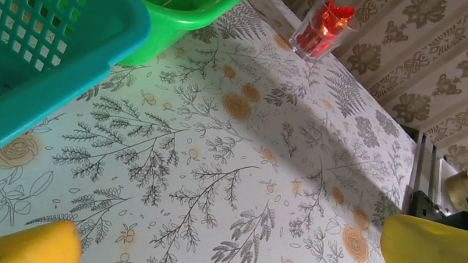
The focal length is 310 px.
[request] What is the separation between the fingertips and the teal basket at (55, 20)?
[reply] 8.2 in
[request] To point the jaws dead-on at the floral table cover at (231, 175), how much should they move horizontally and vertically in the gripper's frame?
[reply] 0.2 in to the right, 4.0 in down
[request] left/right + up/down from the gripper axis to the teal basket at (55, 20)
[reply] 4.9 in to the left, 1.7 in up
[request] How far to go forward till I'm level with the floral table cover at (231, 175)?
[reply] 6.8 in
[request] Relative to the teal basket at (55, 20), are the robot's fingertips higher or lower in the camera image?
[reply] lower
